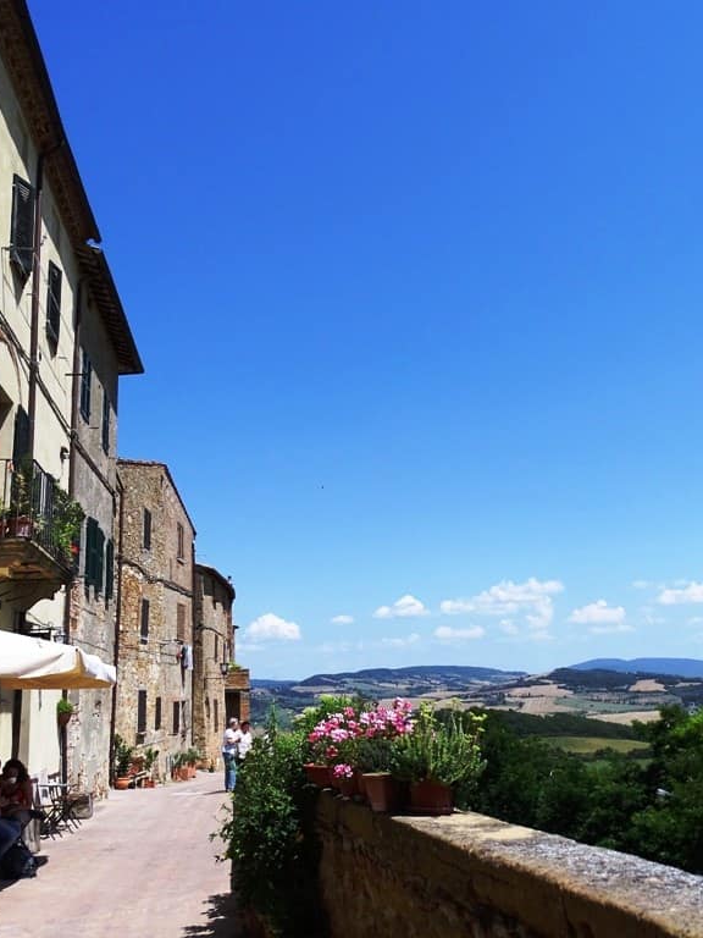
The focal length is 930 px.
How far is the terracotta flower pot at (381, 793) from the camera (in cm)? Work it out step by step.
Edges: (378, 772), (379, 813)
Actual size ≈ 23.0 cm
Size in pixels = √((379 − 378)² + (813 − 772)²) = 41 px
Depth = focal length × actual size ÷ size in pixels = 930 × 23.0 ÷ 41 = 521.7 cm
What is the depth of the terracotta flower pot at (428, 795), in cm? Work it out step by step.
Edges: (409, 796), (454, 796)
Actual size ≈ 24.3 cm
Size in pixels = 454 − 409 = 45 px
Depth = focal length × actual size ÷ size in pixels = 930 × 24.3 ÷ 45 = 502.2 cm
